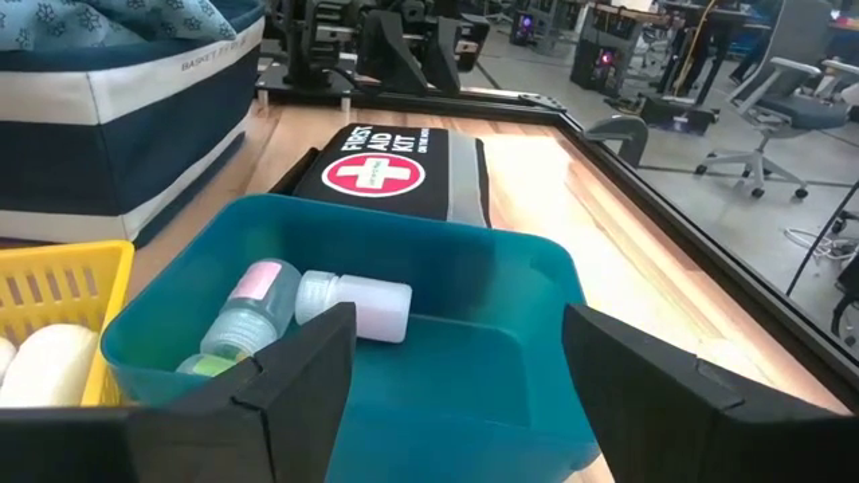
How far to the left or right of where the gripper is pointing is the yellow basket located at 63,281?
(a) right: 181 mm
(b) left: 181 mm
b
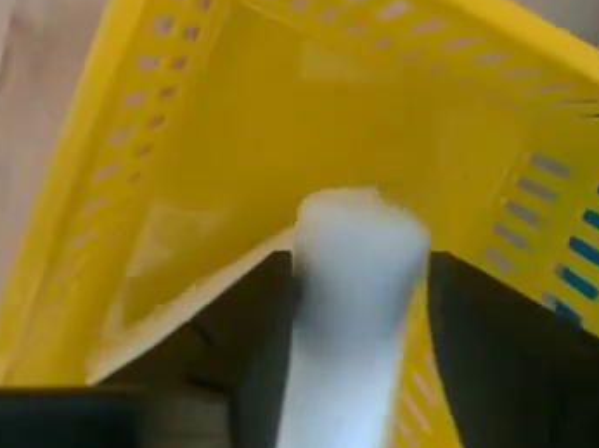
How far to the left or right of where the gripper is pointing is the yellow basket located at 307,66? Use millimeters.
left: 12 mm
